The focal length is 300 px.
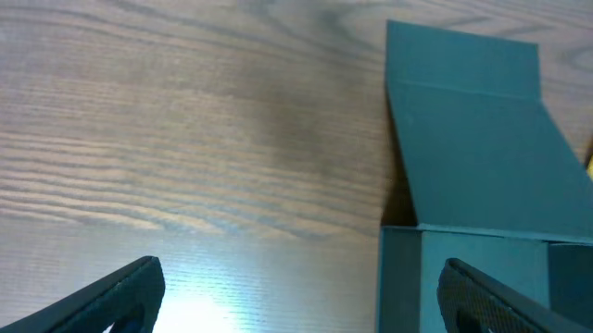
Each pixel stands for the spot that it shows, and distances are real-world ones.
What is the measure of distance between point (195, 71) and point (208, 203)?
0.141 metres

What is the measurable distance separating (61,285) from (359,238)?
0.287m

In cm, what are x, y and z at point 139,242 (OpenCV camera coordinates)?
(-15.4, 7.3, 28.7)

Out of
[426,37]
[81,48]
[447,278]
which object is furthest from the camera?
[426,37]

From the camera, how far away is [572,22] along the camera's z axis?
392 millimetres

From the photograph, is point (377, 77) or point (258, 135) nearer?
point (258, 135)

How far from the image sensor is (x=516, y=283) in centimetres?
32.6

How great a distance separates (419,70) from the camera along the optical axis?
35.2 centimetres

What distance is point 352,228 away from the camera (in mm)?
316

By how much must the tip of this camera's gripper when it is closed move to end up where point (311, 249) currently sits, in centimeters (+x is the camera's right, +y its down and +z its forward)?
(1.3, 5.0, 21.2)

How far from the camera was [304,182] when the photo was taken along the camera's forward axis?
1.038ft

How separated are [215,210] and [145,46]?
19.0cm

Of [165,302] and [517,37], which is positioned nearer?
[165,302]

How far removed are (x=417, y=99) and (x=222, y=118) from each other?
0.697ft

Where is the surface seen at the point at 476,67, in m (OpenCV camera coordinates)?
(0.216, -0.121, 0.363)

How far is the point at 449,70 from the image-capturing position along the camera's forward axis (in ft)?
1.173

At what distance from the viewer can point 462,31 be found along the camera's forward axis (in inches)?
14.53

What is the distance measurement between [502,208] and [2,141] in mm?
468

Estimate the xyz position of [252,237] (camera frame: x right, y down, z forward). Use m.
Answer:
(-0.047, 0.070, 0.302)

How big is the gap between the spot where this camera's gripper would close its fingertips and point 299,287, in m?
0.222

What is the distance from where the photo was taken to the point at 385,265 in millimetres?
301

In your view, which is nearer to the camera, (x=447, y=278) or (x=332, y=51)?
(x=447, y=278)

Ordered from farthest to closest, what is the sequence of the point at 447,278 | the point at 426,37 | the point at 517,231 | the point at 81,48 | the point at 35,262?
the point at 426,37, the point at 81,48, the point at 35,262, the point at 517,231, the point at 447,278

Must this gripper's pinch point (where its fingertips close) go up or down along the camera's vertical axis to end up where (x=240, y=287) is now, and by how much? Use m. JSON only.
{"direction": "down", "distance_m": 0.084}

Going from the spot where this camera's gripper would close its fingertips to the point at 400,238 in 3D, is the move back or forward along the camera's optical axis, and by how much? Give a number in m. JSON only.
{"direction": "forward", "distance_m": 0.182}

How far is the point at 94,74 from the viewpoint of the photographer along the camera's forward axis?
306 mm

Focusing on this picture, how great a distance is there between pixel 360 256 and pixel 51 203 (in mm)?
307
